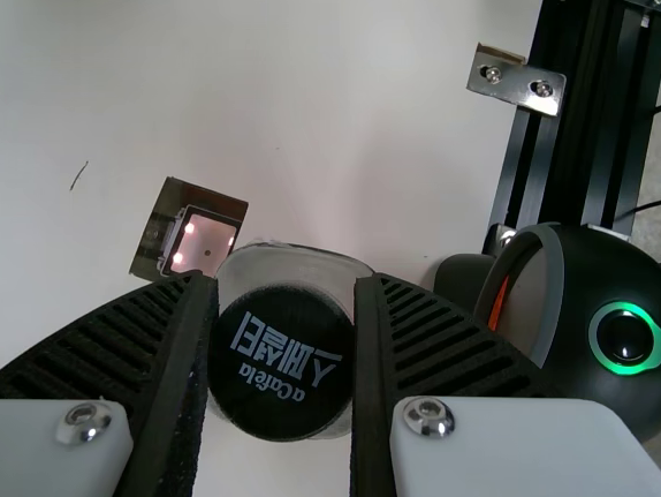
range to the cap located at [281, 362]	0.113 m
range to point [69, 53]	0.308 m
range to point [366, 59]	0.325 m
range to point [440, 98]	0.326 m
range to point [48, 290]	0.287 m
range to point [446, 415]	0.068 m
